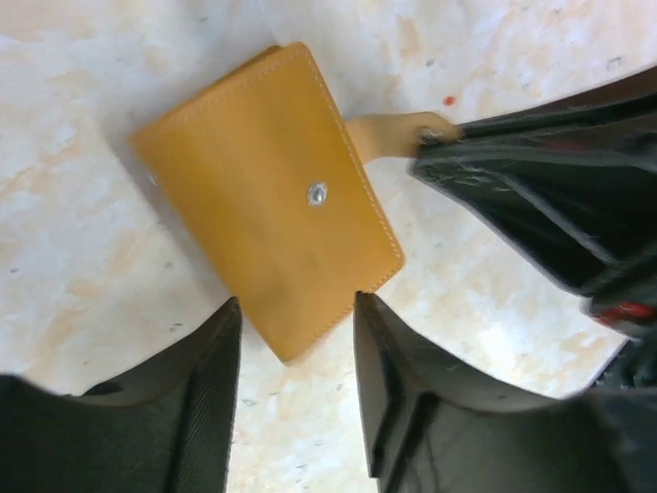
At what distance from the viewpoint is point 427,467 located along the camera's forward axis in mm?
71

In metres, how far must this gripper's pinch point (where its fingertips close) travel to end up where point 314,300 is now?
0.033

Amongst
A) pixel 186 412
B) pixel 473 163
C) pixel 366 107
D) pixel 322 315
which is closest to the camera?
pixel 186 412

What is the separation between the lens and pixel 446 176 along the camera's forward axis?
17.5 cm

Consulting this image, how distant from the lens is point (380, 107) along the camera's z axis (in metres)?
0.210

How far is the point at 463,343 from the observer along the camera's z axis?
26.0 cm

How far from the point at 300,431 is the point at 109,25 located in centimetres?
18.6

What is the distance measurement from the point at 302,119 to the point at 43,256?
0.103m

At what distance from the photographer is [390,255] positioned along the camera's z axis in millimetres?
198

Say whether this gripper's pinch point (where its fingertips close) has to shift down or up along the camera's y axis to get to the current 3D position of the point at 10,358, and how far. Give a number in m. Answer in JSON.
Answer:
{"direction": "down", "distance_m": 0.019}

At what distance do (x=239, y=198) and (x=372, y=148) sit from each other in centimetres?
6.7

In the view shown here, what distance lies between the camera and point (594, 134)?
134mm

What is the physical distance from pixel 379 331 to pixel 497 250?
0.177 meters

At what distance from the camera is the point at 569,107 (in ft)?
0.480

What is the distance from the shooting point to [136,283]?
16.3 centimetres

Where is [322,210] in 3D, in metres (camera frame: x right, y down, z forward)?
(-0.002, -0.014, 0.175)

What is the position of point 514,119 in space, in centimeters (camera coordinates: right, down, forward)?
(6.4, -4.4, 15.6)

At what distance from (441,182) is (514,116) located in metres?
0.035

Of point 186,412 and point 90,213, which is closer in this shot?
point 186,412

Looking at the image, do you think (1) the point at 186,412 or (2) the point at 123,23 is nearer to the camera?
(1) the point at 186,412

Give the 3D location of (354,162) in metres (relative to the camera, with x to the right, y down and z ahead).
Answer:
(0.010, -0.033, 0.179)

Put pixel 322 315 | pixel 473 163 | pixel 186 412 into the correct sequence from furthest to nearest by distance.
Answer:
pixel 322 315 → pixel 473 163 → pixel 186 412

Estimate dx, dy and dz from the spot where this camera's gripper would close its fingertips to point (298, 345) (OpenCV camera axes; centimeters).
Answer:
(-0.4, 2.2, 3.5)

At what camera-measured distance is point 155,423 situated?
59mm

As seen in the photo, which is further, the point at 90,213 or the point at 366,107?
the point at 366,107

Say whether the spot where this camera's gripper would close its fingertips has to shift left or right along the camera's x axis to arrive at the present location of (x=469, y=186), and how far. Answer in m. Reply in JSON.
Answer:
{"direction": "right", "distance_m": 0.062}

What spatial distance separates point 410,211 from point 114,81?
0.145m
